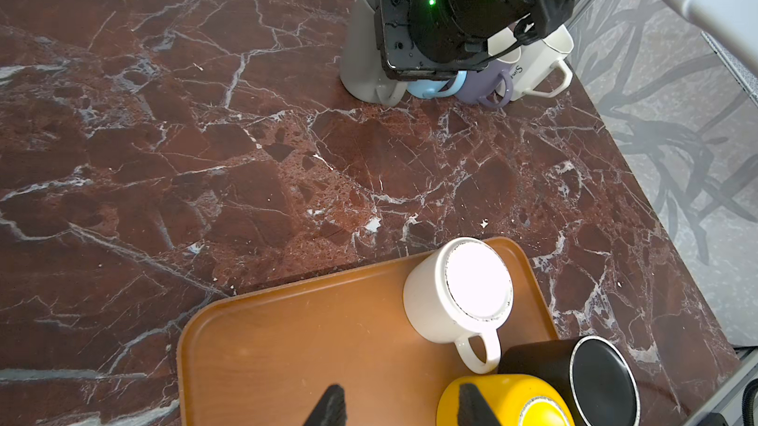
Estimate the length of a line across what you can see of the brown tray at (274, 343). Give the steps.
Physical size ~ 24.2 cm
Edges: (179, 378), (454, 378)
Size in pixels = 454 - 179 = 275 px
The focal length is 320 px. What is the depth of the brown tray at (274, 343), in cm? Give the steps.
Depth = focal length * physical size / size in pixels = 320 * 24.2 / 275 = 28.2 cm
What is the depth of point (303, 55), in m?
0.420
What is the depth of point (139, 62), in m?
0.332
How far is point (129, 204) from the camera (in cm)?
28.0
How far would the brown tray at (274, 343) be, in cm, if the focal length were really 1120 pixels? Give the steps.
Depth = focal length * physical size / size in pixels = 1120 * 24.2 / 275 = 98.6 cm
